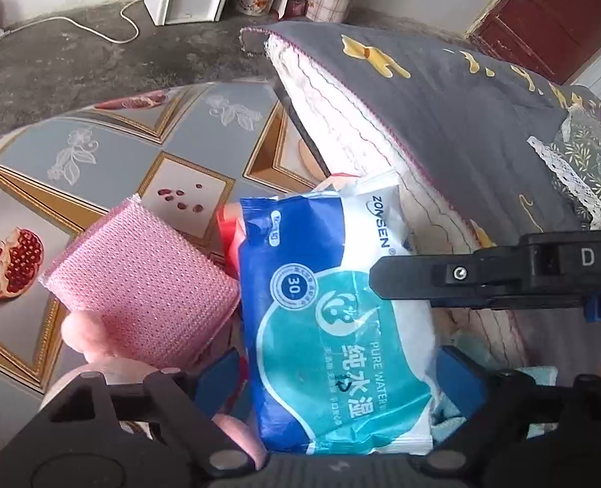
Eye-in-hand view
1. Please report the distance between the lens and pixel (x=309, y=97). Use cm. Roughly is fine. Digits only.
30
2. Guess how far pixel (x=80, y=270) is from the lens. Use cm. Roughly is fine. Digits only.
17
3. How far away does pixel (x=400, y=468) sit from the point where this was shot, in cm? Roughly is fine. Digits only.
6
